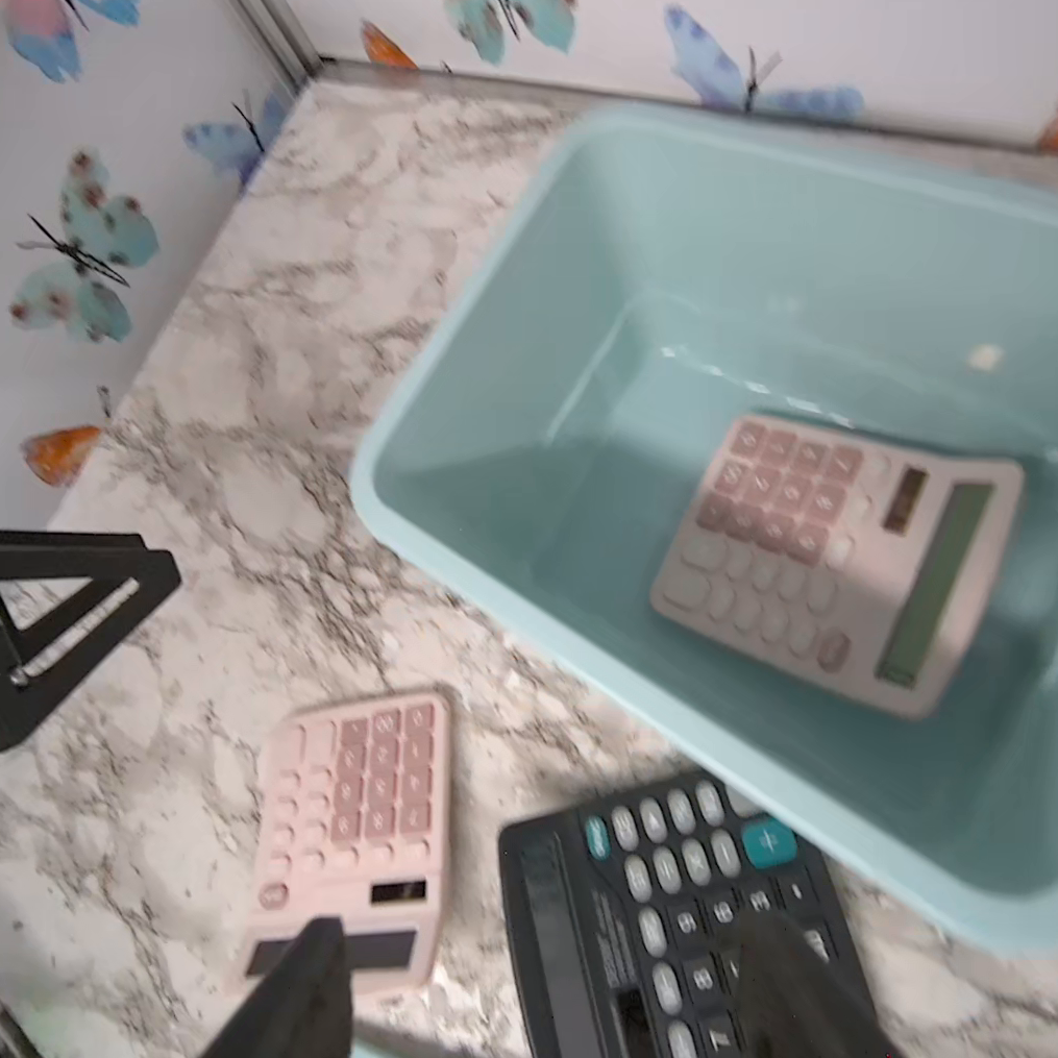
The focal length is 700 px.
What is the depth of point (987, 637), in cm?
32.7
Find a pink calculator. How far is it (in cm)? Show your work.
Pixel: (838, 559)
Edge pixels: (700, 485), (987, 603)
Apparent span = √((987 − 700)² + (603 − 485)²) = 310 px
Real span ≈ 14.3 cm
Distance from the camera = focal length × real span ÷ apparent span = 700 × 14.3 ÷ 310 = 32.3 cm
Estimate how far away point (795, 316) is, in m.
0.341
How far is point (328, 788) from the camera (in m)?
0.406
